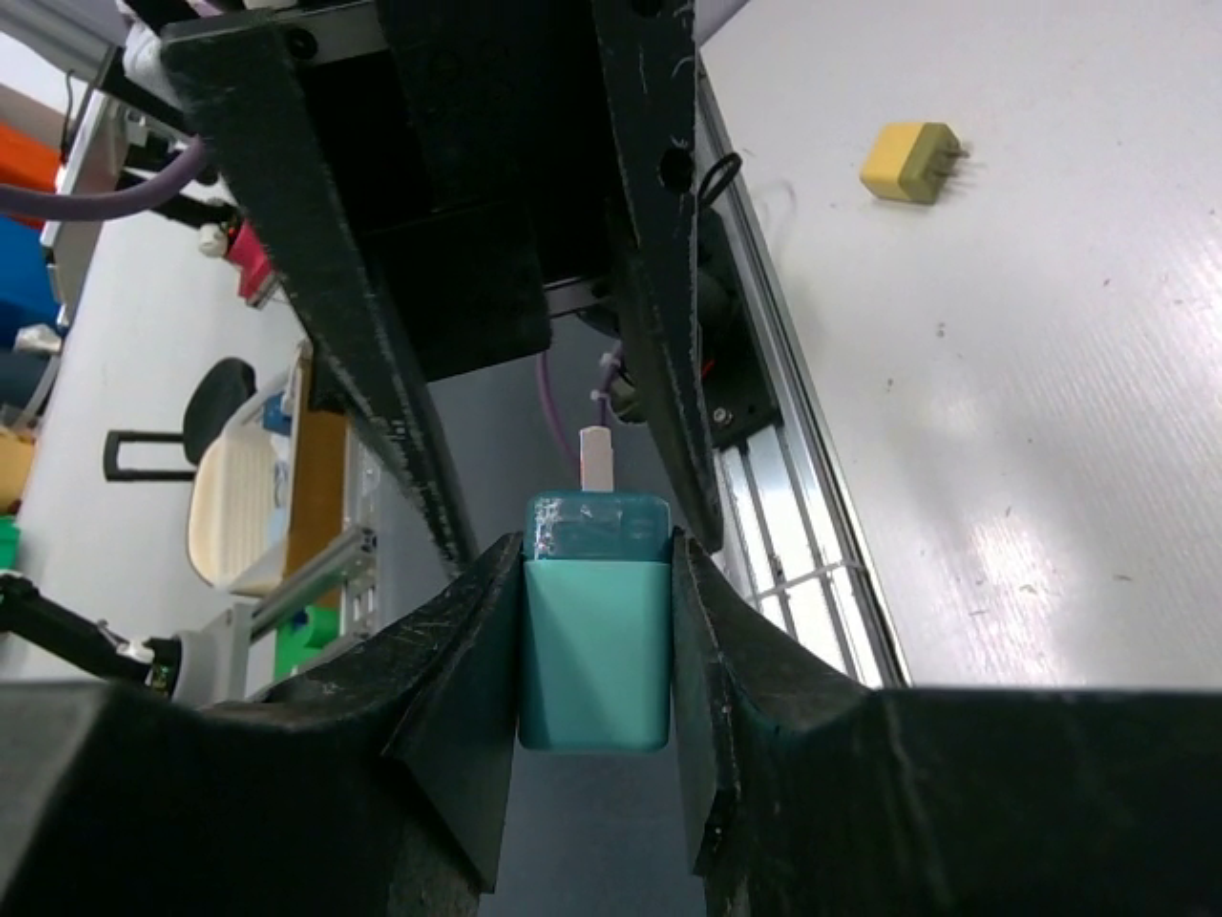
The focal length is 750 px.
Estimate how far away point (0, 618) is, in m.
0.82
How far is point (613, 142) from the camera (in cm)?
15.2
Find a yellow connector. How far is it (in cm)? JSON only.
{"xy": [909, 163], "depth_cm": 44.6}
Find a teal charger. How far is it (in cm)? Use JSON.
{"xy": [596, 625], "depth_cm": 9.5}
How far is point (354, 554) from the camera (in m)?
0.81
